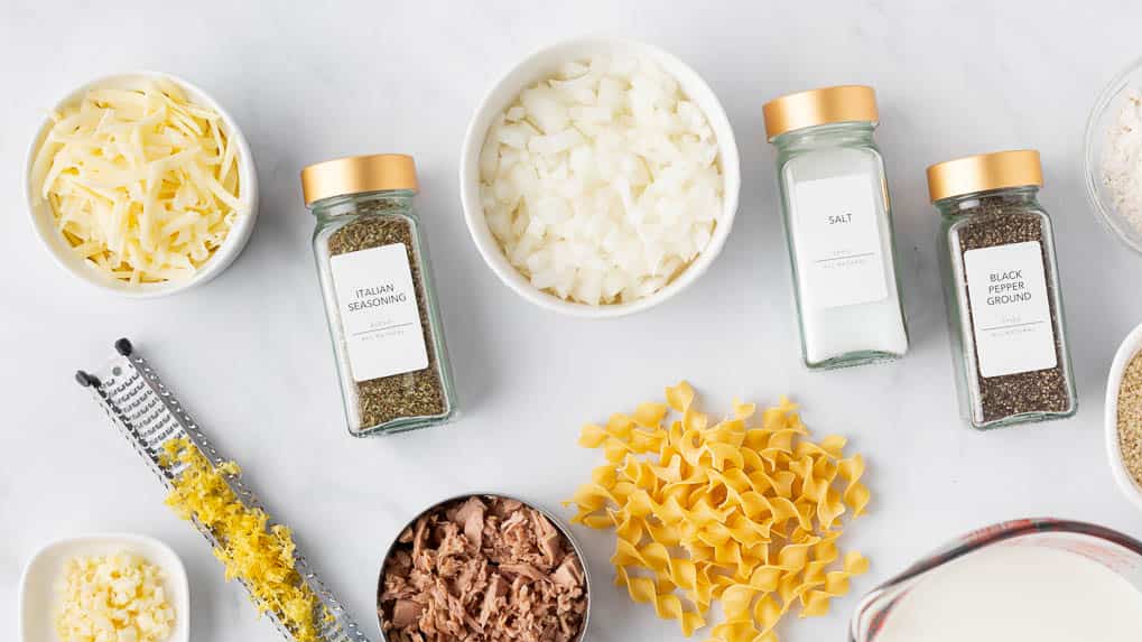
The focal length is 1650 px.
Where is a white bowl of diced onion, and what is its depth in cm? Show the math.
Location: (610, 226)
Edges: (593, 38), (618, 315)
Apparent span = sqrt((618 - 593)^2 + (315 - 38)^2) = 278 px
True span: about 11.4 cm
Depth = focal length * true span / apparent span = 1650 * 11.4 / 278 = 67.7 cm
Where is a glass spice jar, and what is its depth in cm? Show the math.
Location: (378, 294)
Edges: (354, 159), (405, 428)
Apparent span = sqrt((405 - 354)^2 + (428 - 159)^2) = 274 px
True span: about 11.2 cm
Depth = focal length * true span / apparent span = 1650 * 11.2 / 274 = 67.4 cm
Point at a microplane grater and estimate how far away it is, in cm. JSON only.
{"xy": [336, 623], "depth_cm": 70.1}
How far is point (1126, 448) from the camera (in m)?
0.67
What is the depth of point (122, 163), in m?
0.67
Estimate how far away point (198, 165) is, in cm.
66.9
